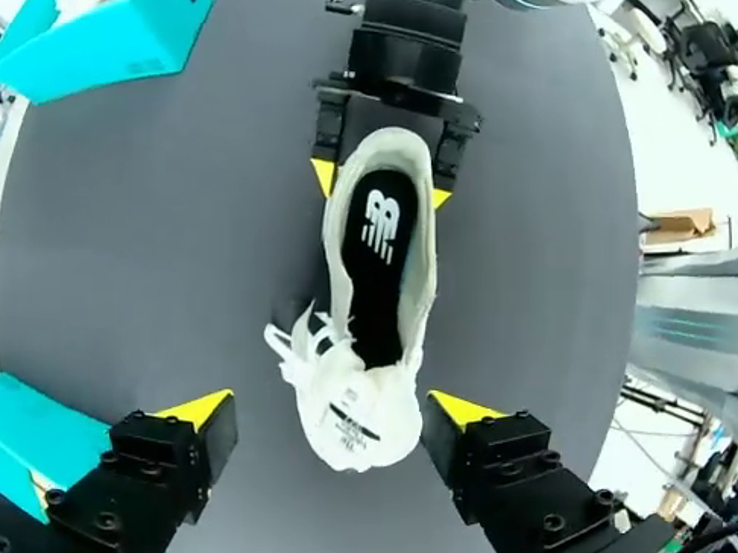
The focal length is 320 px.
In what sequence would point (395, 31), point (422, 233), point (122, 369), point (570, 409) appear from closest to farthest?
point (395, 31), point (422, 233), point (122, 369), point (570, 409)

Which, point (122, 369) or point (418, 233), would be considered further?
point (122, 369)

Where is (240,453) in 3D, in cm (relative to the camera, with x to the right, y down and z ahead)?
(-13.3, 19.3, 28.8)

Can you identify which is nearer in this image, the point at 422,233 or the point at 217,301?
the point at 422,233

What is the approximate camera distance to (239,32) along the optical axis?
0.924 feet

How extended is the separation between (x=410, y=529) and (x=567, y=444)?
0.244 meters

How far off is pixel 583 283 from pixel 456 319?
191mm

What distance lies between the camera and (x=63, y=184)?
25.2cm

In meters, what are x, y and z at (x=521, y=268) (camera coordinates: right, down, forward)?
(0.170, -0.009, 0.329)

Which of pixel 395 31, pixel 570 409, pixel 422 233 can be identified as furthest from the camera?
pixel 570 409

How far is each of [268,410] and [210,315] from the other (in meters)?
0.113

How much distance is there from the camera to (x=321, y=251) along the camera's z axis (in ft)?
0.981

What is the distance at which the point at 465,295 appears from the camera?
31.9 centimetres

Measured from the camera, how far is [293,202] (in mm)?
295

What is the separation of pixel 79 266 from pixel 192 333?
0.566ft

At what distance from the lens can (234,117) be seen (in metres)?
0.285

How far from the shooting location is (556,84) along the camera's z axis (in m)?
0.342

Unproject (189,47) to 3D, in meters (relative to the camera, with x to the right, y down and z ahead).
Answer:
(-0.205, -0.276, 0.266)

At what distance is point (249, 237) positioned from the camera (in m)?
0.290

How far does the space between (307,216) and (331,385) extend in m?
0.159

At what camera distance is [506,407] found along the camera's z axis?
12.99 inches

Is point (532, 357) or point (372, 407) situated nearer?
point (372, 407)

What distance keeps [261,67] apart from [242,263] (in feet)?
0.725
